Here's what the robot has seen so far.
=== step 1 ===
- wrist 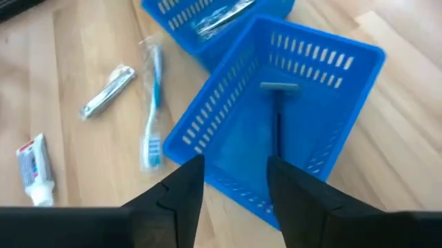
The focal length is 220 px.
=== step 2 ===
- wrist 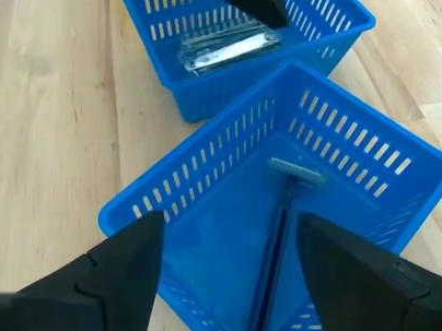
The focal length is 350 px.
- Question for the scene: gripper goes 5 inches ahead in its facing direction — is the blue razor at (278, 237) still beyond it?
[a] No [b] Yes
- a
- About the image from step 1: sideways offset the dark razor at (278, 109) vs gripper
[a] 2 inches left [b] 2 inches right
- b
